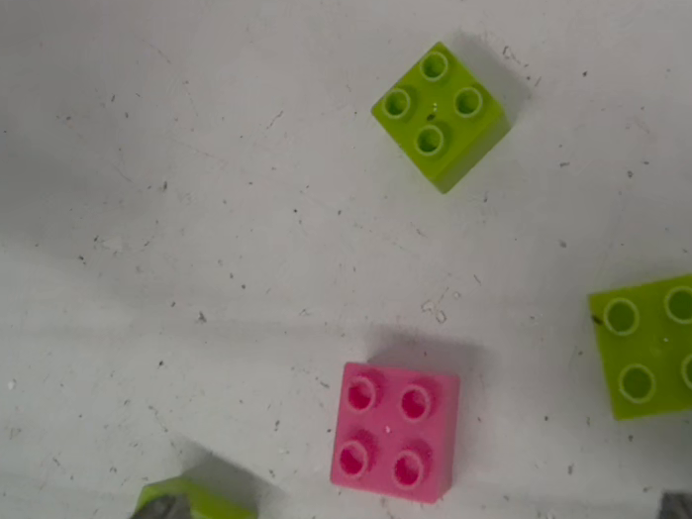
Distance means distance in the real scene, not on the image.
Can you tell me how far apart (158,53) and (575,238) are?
175mm

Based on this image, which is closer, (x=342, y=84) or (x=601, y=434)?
(x=601, y=434)

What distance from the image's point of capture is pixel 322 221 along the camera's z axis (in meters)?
0.23

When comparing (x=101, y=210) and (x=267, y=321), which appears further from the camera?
(x=101, y=210)

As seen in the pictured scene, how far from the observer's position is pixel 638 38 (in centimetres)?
19.9

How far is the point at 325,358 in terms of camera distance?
226 mm

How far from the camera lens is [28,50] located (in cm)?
29.3

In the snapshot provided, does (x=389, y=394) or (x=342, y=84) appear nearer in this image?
(x=389, y=394)

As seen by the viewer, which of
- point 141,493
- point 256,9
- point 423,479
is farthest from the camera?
point 256,9

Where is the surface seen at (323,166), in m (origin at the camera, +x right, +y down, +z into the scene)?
(-0.007, -0.031, 0.235)

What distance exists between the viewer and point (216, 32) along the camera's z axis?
0.851 ft

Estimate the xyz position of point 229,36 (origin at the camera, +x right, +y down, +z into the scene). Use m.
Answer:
(-0.045, -0.082, 0.257)

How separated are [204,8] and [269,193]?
80 mm

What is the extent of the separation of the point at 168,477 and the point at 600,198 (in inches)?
6.44

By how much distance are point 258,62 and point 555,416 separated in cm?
15.6

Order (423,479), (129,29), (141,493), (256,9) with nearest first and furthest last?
(423,479) → (141,493) → (256,9) → (129,29)

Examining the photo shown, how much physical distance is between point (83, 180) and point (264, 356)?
0.10 metres

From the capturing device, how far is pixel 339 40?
23.9 centimetres

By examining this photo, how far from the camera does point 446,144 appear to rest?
0.648 feet

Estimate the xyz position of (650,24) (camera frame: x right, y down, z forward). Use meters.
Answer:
(0.099, -0.071, 0.198)

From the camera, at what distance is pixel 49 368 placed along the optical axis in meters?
0.26

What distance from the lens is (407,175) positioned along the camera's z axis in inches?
8.79
